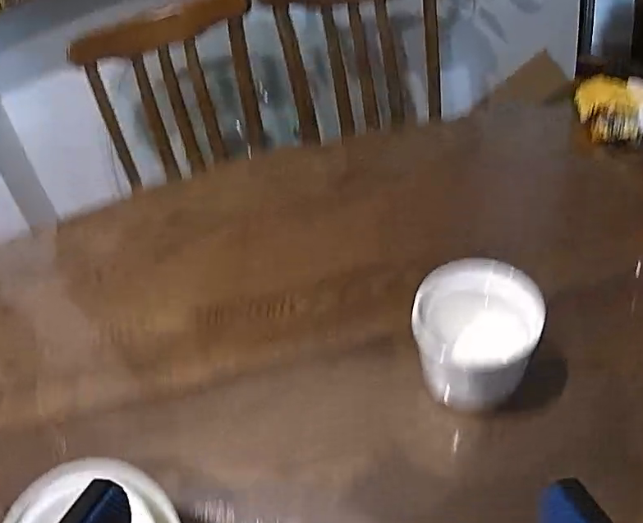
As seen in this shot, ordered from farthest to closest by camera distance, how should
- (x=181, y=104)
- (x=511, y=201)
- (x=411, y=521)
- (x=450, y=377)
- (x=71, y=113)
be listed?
(x=71, y=113), (x=181, y=104), (x=511, y=201), (x=450, y=377), (x=411, y=521)

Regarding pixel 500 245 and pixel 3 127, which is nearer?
pixel 500 245

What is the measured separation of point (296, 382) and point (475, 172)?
0.323m

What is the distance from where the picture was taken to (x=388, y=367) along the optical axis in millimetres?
365

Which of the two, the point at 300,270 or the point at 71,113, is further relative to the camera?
the point at 71,113

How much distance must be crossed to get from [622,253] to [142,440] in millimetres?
450

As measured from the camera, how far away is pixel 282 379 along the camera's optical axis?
37.1 centimetres

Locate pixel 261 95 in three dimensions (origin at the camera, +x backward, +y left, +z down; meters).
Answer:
(-1.374, 0.170, -0.473)

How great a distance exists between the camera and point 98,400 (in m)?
0.383

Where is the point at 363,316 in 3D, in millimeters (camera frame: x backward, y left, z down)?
(-406, -34, 44)

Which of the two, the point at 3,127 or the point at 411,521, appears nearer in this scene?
the point at 411,521

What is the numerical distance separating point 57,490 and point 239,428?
0.454 ft

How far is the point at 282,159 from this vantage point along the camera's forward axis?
62.4 centimetres

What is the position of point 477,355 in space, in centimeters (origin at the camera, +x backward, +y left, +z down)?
(-32.9, -10.7, 6.3)

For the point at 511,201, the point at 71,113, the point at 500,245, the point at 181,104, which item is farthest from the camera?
the point at 71,113

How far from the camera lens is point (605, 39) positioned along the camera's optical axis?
292.5cm

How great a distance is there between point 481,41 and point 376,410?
1.383 meters

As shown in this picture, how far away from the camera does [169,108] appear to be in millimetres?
1279

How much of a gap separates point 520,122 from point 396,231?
29.0cm

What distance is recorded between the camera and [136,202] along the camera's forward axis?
61.2 centimetres

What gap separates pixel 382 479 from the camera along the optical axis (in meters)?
0.297

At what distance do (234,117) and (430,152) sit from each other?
3.050 feet

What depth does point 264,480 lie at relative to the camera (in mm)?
310
